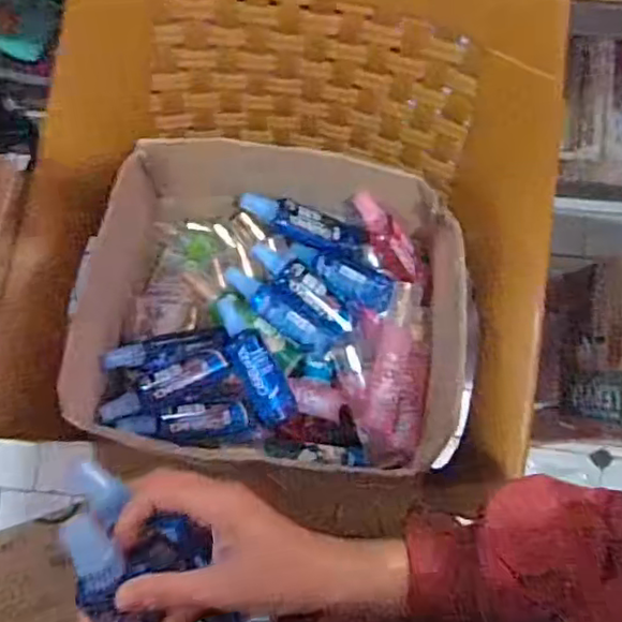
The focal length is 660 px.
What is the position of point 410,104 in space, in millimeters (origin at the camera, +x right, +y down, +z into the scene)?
(101, -211, 677)

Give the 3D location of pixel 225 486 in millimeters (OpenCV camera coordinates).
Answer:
(-52, 106, 403)

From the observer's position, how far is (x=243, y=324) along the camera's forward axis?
0.74m

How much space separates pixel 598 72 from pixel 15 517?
54.06 inches

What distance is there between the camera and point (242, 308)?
2.475 ft

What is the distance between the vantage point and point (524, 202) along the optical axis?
2.258 ft

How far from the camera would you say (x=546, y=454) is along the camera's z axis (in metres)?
1.33

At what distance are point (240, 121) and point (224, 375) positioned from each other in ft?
0.95

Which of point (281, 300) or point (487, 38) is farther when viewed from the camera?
point (281, 300)

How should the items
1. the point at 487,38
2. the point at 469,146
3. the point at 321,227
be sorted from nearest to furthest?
the point at 487,38
the point at 469,146
the point at 321,227

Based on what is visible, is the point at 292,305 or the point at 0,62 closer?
the point at 292,305

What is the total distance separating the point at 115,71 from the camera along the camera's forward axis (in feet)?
2.15

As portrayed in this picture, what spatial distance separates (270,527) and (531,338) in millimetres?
446

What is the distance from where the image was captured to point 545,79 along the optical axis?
1.975 ft

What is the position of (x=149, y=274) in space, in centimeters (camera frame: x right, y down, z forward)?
(-18.9, -4.3, 77.9)

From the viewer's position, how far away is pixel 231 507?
390 mm

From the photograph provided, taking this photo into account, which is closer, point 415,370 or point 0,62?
point 415,370

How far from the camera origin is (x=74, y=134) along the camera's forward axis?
0.70m

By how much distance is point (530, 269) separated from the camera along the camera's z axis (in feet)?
2.35

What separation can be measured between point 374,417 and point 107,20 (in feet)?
1.56

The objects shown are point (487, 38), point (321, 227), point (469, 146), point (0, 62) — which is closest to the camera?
point (487, 38)

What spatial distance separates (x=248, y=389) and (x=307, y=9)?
1.258ft

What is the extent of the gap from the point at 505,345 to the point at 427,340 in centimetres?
8.7
